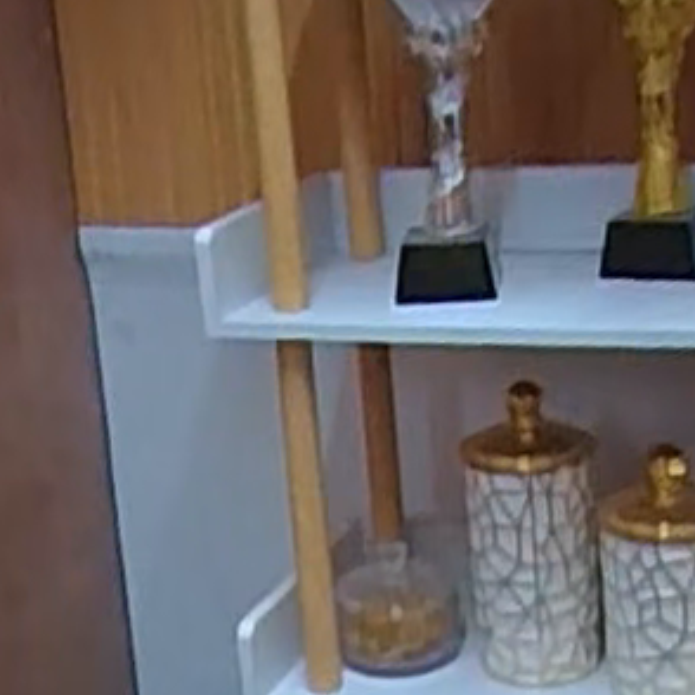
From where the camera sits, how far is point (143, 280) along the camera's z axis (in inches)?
64.87

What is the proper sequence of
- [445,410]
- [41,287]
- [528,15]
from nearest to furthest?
[528,15], [445,410], [41,287]

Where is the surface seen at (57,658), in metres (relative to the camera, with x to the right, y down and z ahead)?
(-0.274, 0.295, 1.541)

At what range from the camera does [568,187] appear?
1287 mm

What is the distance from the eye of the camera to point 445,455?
1417 millimetres

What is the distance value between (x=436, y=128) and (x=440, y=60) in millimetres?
54

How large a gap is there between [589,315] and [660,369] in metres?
0.25

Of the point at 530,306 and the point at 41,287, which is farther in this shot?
the point at 41,287

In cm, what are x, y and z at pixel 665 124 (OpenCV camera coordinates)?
(24.1, -16.9, 121.7)

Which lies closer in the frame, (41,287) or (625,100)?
(625,100)

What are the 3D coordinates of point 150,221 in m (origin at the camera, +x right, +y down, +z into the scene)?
(-0.204, -0.131, 1.671)

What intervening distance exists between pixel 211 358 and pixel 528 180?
1.525ft

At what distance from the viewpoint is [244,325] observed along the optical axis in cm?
118.1

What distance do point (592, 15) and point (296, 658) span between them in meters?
0.56

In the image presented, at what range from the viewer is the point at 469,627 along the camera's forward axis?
4.118 ft

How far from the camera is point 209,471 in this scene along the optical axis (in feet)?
5.52

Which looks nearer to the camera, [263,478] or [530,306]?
[530,306]

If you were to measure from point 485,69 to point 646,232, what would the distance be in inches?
7.47

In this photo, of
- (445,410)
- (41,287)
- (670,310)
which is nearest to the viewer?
(670,310)

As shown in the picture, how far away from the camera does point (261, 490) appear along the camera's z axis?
66.51 inches

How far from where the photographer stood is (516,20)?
1246 mm

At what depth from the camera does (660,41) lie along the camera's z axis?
123.1 cm

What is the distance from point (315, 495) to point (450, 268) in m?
0.22
